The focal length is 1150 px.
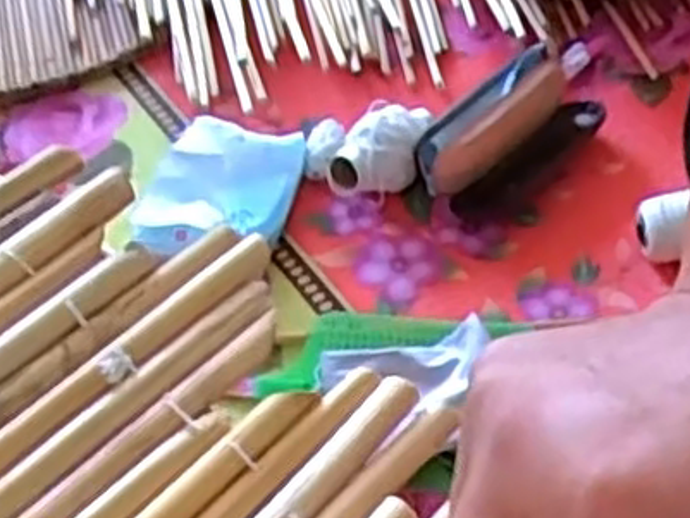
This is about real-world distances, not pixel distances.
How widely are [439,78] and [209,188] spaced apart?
25.5 cm

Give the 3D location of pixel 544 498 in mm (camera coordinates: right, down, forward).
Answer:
(36, 43, 204)

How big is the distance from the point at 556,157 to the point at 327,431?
69.4 centimetres

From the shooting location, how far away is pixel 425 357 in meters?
0.798

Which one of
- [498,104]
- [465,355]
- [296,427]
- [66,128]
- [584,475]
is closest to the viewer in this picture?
[584,475]

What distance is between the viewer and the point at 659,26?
104.2 centimetres

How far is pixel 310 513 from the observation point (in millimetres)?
261

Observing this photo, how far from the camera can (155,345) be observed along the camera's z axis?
0.926 feet

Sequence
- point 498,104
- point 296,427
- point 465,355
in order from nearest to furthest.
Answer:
point 296,427 → point 465,355 → point 498,104

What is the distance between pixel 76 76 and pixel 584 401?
0.883 m

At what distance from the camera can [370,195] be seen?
0.914 m

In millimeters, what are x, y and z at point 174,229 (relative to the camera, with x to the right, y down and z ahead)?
(-125, -21, 853)

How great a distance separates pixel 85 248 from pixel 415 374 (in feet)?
1.698

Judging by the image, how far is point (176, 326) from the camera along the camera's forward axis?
0.286 meters

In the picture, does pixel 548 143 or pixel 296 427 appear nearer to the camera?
pixel 296 427

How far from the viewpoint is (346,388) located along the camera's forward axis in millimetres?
283

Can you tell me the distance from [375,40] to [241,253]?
2.479ft

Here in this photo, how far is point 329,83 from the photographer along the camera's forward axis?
998 millimetres

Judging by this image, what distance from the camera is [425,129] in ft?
2.929

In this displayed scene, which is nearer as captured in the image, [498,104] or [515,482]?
[515,482]

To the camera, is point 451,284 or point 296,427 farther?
point 451,284

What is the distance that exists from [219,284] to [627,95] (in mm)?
745

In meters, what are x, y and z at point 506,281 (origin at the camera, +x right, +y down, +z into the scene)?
(0.122, 0.017, 0.864)
